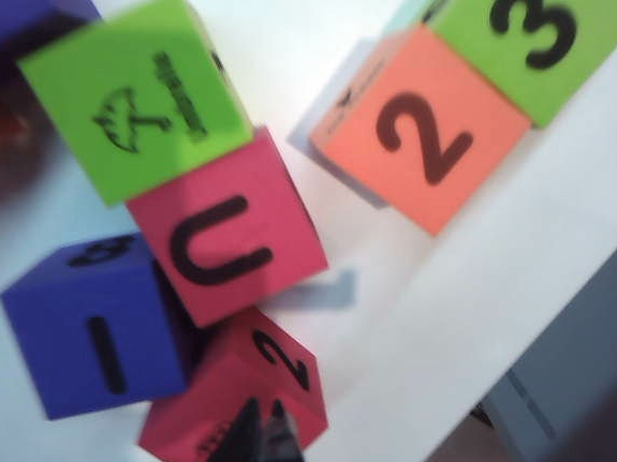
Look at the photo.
the surface at 155,2 z distance from camera: 5.6 inches
the surface at 235,210 depth from viewpoint: 6.2 inches
camera depth of the surface at 530,296: 9.2 inches
the surface at 79,221 observed depth: 8.1 inches
the surface at 87,117 z-depth: 5.8 inches
the surface at 270,175 distance from viewpoint: 6.2 inches
Distance (the surface at 155,2, the surface at 79,221): 4.0 inches
